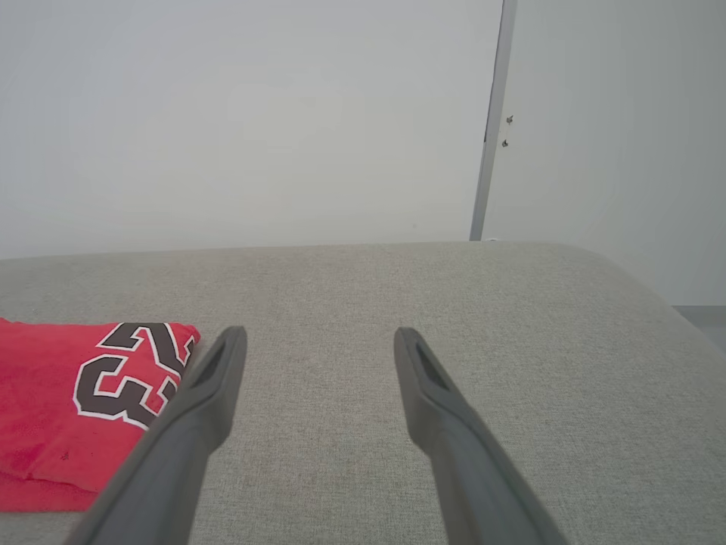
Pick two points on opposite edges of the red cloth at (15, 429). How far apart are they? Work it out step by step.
True size ~ 13.6 cm
Endpoints: (11, 322), (19, 510)
Apparent size = sqrt((19 - 11)**2 + (510 - 322)**2) = 188 px
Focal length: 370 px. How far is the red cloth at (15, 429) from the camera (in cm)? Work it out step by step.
Distance = focal length * true size / apparent size = 370 * 13.6 / 188 = 26.8 cm
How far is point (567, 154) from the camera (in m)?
0.641
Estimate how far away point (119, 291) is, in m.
0.416
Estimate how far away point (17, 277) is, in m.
0.487
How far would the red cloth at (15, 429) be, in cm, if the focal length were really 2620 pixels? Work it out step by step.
Distance = focal length * true size / apparent size = 2620 * 13.6 / 188 = 189.5 cm
